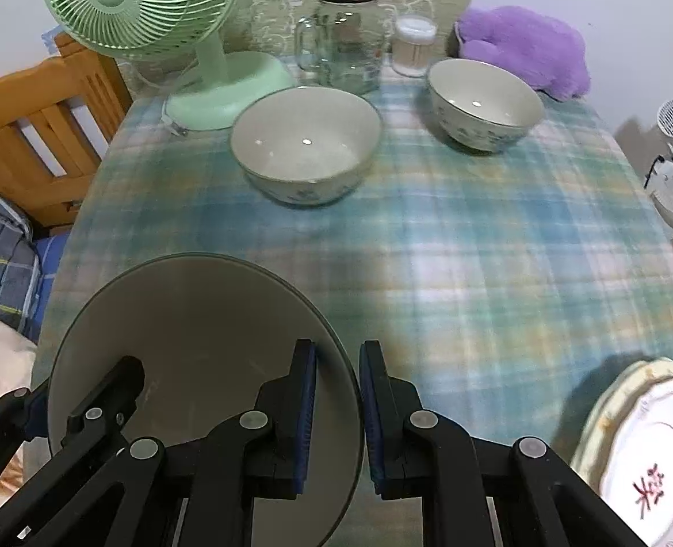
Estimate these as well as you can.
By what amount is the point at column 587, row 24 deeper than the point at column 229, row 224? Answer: 54 mm more distance.
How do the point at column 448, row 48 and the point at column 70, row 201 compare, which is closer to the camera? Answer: Should be the point at column 448, row 48.
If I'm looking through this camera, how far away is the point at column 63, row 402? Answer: The camera is 106 mm from the point at column 63, row 402.
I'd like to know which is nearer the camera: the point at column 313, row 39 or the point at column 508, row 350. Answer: I'd say the point at column 508, row 350.
